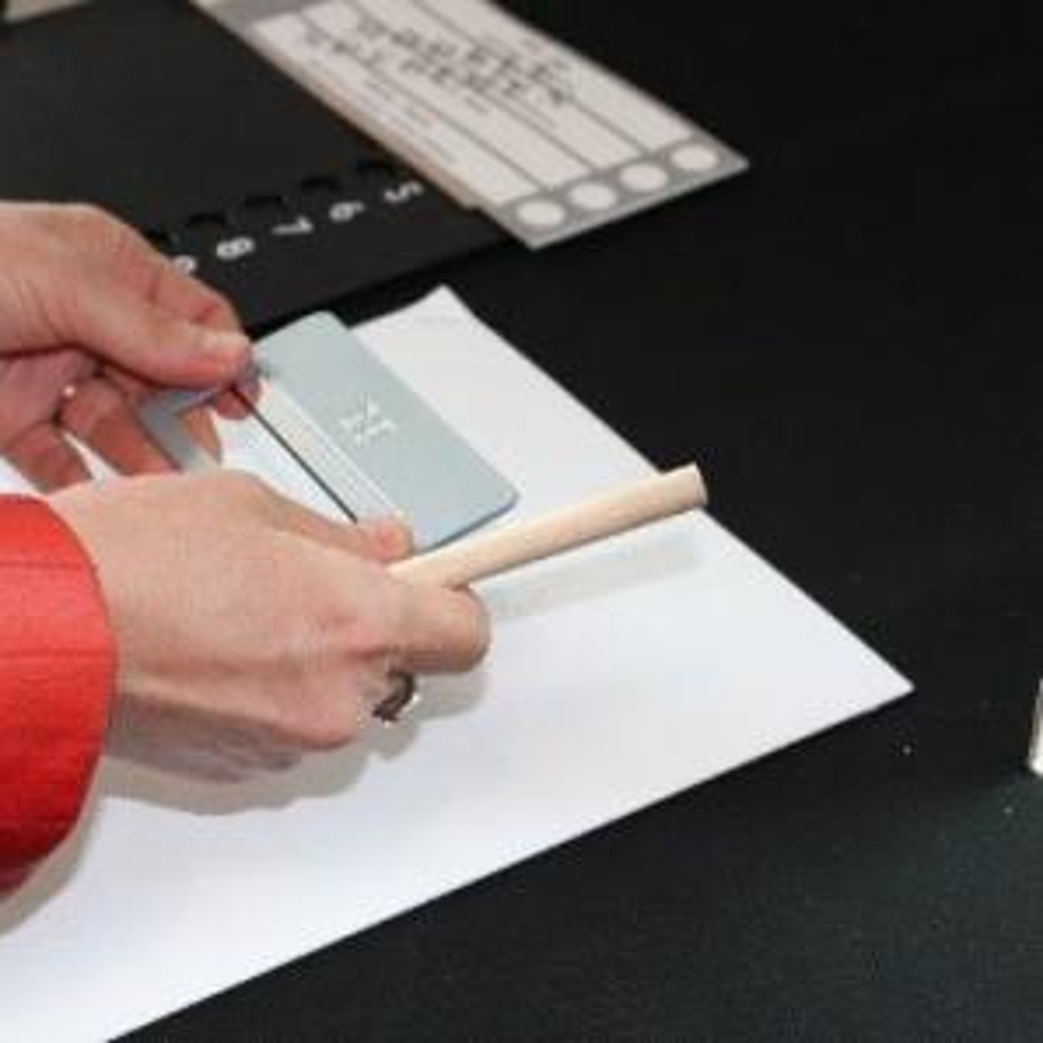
The distance from the camera to the wooden stick is 787 millimeters.
The camera is separated from the gray plastic card by 875 millimeters.
By my estimate, the spot at pixel (663, 78) is 1105 millimeters from the camera.
